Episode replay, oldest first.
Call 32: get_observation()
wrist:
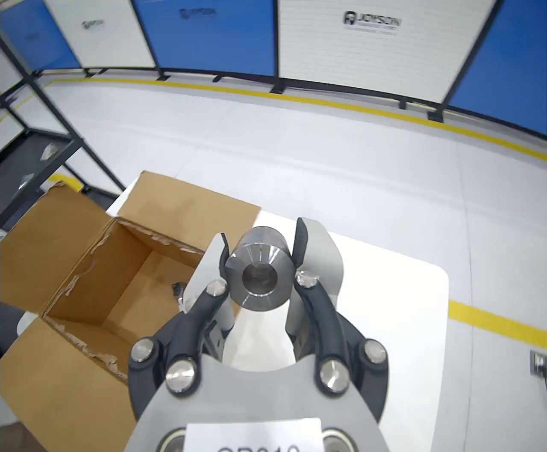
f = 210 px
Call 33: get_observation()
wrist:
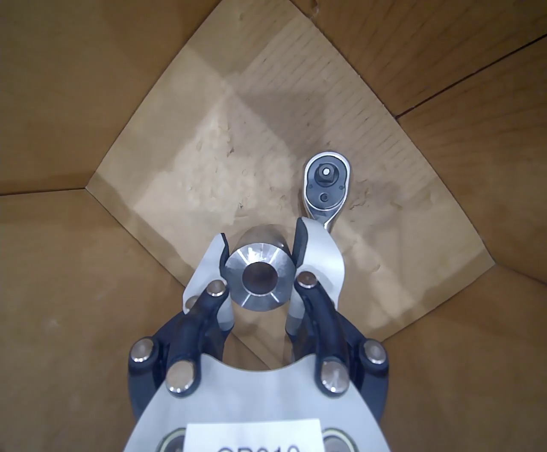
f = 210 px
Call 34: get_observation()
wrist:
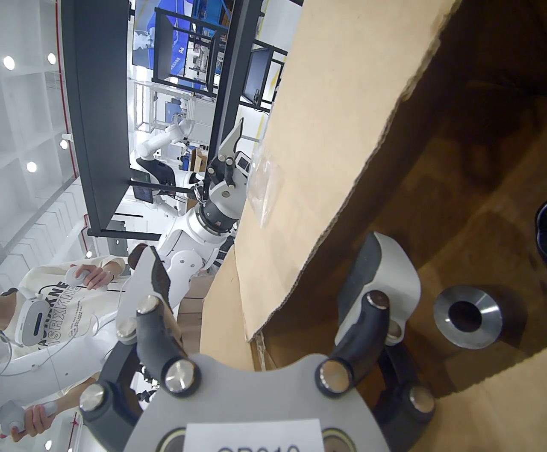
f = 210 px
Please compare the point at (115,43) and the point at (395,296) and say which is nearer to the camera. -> point at (395,296)
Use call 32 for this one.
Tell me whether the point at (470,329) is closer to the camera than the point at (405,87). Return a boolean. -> true
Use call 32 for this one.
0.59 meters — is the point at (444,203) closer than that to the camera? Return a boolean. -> false
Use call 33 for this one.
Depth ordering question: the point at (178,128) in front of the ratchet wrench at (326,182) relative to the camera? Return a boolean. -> false
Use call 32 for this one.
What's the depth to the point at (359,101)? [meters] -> 1.91
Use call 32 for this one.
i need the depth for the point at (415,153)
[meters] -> 1.56
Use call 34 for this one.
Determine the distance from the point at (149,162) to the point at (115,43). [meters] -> 0.92
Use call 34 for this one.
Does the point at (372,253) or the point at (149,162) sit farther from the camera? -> point at (149,162)
